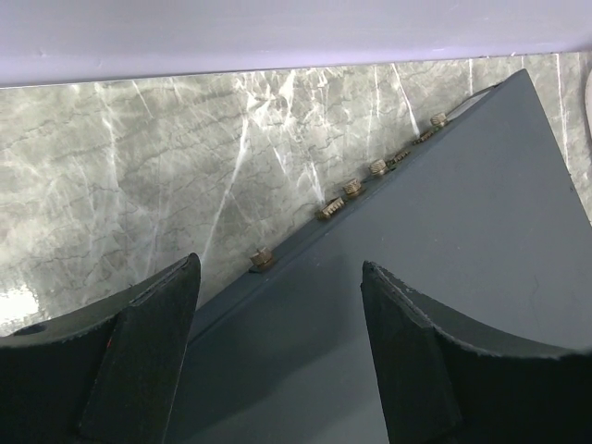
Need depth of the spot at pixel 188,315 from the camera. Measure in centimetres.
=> About 13.5 centimetres
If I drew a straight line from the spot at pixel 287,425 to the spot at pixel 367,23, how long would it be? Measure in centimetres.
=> About 22.3 centimetres
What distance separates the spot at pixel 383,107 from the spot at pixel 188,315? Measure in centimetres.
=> About 19.1 centimetres
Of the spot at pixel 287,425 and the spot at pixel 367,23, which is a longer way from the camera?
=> The spot at pixel 367,23
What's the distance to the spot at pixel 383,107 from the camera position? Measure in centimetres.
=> About 25.0 centimetres
